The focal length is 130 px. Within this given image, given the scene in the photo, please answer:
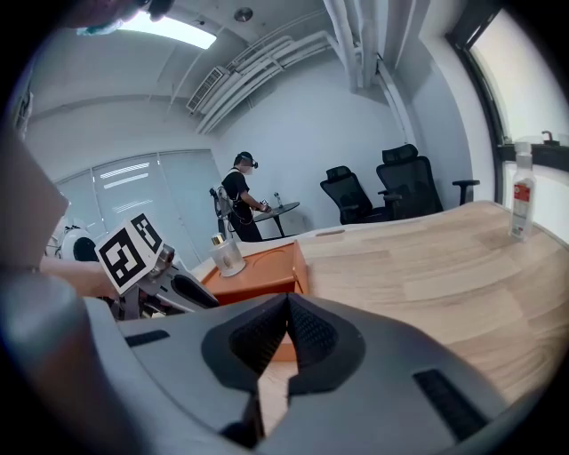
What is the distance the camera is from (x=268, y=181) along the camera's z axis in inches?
89.81

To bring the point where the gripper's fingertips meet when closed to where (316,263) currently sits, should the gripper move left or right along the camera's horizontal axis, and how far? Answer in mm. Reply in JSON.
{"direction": "right", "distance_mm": 85}

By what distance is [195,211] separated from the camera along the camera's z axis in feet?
6.546

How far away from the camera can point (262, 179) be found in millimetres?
2303

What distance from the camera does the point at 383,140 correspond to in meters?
1.326

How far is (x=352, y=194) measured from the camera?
148.5 centimetres

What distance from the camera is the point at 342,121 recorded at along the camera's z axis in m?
1.452

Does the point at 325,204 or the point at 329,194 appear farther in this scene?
the point at 325,204

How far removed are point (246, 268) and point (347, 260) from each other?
0.809 ft

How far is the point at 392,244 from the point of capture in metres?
0.295

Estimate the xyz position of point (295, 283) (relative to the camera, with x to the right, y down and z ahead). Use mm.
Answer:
(13, 91, 206)

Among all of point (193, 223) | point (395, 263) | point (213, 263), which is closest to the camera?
point (395, 263)

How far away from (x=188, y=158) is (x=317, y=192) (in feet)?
7.696

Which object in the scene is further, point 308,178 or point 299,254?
point 308,178

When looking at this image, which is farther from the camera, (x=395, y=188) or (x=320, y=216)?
(x=320, y=216)

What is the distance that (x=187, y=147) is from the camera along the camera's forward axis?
1878 mm

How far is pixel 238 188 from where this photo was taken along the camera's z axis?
4.013 feet

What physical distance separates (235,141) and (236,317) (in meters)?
2.947

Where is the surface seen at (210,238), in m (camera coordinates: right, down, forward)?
(-1.352, 0.195, 2.163)

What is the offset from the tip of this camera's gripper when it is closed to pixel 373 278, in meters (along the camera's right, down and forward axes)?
(0.178, 0.048, 0.122)

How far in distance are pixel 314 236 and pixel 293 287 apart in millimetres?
334

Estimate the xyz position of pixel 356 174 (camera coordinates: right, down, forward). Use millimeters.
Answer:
(949, -731, 1663)

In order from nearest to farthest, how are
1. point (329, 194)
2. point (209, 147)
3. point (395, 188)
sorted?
1. point (395, 188)
2. point (329, 194)
3. point (209, 147)

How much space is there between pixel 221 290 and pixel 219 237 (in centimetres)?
11.9

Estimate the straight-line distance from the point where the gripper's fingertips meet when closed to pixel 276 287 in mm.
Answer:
128

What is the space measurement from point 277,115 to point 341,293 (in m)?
2.466

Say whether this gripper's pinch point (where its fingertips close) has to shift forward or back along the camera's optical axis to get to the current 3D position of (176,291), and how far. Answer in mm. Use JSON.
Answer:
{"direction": "forward", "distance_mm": 38}
